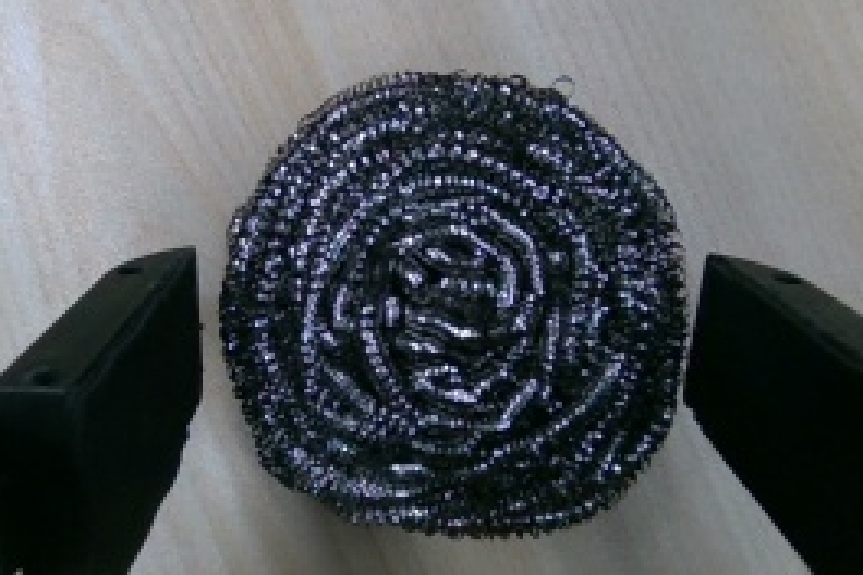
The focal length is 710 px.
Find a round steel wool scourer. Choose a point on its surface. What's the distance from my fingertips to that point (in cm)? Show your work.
Where the fingertips would meet: at (431, 279), depth: about 11.2 cm
Round steel wool scourer: at (456, 325), depth: about 8.8 cm
Ahead = object depth - fingertip depth = 8.8 - 11.2 = -2.4 cm
Right of the fingertips: about 0.1 cm
Down from the fingertips: about 0.4 cm
Distance = sqrt(ahead^2 + right^2 + down^2) = sqrt((-2.4)^2 + 0.1^2 + 0.4^2) = 2.4 cm
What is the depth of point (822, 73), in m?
0.121
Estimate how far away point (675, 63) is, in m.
0.120
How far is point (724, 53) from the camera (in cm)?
12.0
